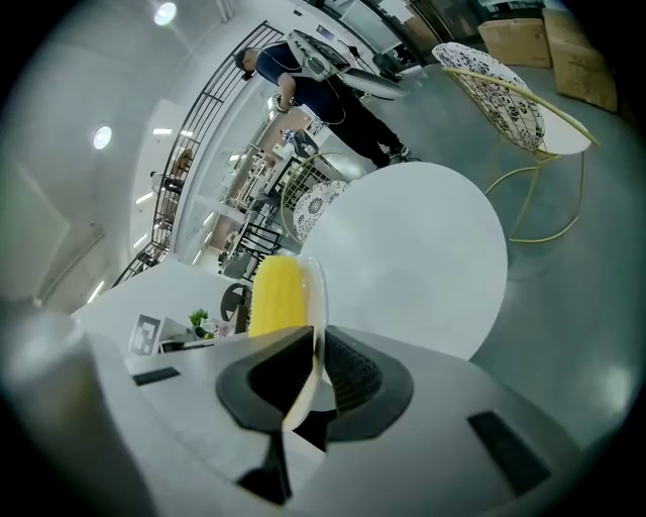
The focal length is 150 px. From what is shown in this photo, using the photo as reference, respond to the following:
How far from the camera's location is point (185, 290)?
98.38 inches

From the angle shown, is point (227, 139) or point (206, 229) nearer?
point (227, 139)

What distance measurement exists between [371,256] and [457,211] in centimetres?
16.8

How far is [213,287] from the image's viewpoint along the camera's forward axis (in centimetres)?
298.9

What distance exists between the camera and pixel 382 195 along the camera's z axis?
325 millimetres

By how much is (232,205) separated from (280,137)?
2722mm

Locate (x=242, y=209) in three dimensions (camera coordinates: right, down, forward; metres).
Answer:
(-2.473, -1.414, 4.320)

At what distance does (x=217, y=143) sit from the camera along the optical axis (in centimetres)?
312.7

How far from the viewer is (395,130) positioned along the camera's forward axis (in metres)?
1.595

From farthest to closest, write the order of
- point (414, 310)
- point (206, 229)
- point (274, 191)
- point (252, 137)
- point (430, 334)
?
1. point (206, 229)
2. point (252, 137)
3. point (274, 191)
4. point (414, 310)
5. point (430, 334)

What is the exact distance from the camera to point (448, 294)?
16.0 cm

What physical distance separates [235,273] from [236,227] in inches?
49.56

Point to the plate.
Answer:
(319,298)

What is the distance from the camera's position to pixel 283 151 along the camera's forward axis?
4.003 meters

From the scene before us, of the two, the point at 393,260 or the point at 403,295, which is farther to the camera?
the point at 393,260

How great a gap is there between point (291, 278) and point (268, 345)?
71mm

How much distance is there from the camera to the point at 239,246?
8.684 feet

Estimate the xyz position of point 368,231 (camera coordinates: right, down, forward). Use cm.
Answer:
(10.0, -5.1, 32.1)
